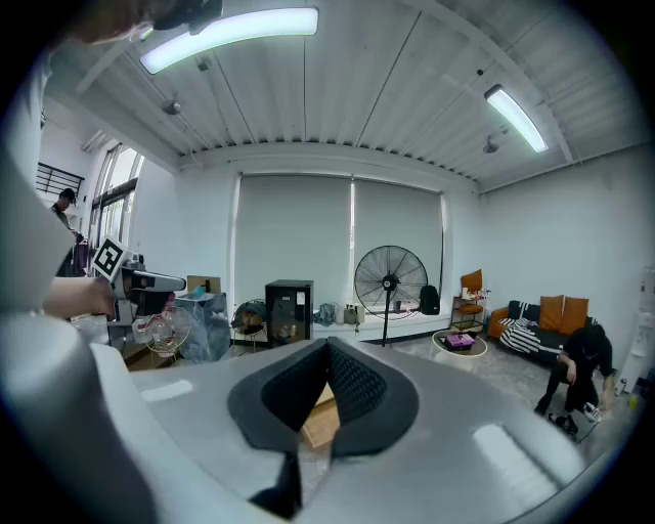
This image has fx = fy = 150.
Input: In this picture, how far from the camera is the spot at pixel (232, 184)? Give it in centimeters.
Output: about 189.5 cm
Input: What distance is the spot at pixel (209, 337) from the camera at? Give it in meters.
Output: about 1.397 m
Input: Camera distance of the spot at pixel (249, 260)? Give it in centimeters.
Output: about 208.9 cm
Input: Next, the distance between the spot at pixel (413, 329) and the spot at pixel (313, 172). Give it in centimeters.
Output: about 286.8 cm
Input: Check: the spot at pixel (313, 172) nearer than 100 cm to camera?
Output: no
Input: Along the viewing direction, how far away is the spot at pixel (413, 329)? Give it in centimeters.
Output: about 216.0 cm
